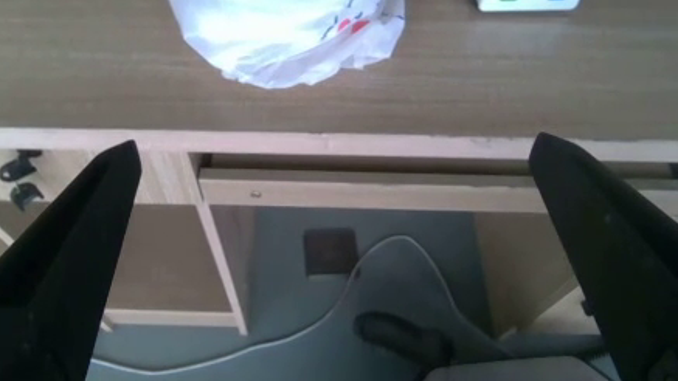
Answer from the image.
Depth order question: does the bag at [278, 20] come after the spot at pixel [604, 211] going away from the camera?
=> Yes
How far into the scene is the spot at pixel [401, 203], counting from the camera?
=> 55.2 cm
How far are the spot at pixel [359, 175] and the bag at [278, 20] from each other?
=> 18.3 cm
How much further from the lens than the spot at pixel [591, 200] is the spot at pixel [169, 301]?
=> 81.0 cm
What is the direct line distance between the spot at pixel [126, 315] and the spot at pixel [208, 271]?
=> 17.2 cm
Of the spot at pixel [359, 175] and the spot at pixel [208, 271], which one is farther from the camera?
=> The spot at pixel [208, 271]
Range to the spot at pixel [126, 315]?
=> 93.1 cm
I'd like to know the distance between the spot at pixel [591, 200] and the spot at pixel [401, 203].
=> 44.2 cm
